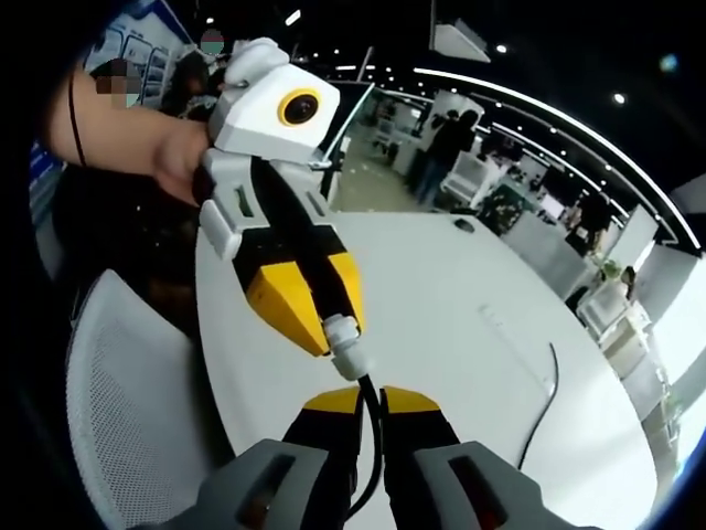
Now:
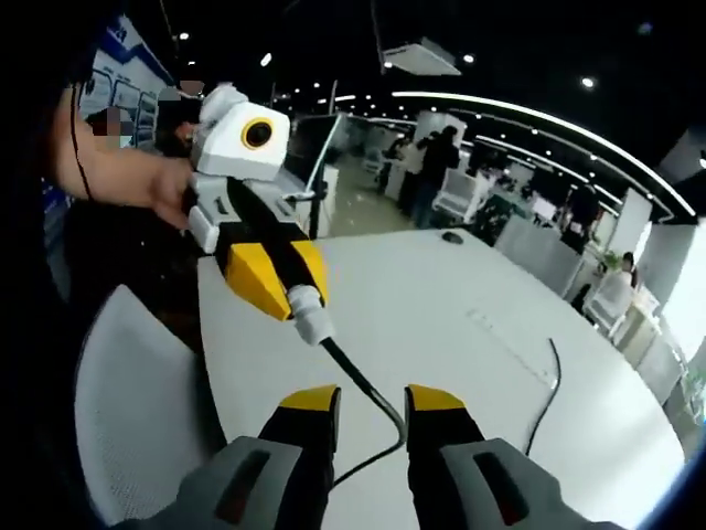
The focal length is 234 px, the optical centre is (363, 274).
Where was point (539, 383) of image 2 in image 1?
[539, 388]
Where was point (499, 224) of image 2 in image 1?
[505, 214]
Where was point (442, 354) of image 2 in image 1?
[454, 354]
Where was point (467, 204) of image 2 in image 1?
[475, 190]
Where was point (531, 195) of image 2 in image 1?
[538, 190]
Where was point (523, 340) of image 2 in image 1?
[527, 344]
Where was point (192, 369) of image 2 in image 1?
[189, 359]
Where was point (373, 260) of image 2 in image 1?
[387, 241]
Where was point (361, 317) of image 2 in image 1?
[374, 306]
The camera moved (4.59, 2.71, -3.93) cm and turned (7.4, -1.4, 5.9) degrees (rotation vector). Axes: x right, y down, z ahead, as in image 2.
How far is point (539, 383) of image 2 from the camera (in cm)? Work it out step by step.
Same point in image 1: (539, 388)
Lens distortion: too large to triangulate
Depth ≈ 37.3 cm
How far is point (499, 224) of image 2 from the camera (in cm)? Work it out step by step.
Same point in image 1: (505, 214)
Lens distortion: too large to triangulate
Depth ≈ 235.7 cm
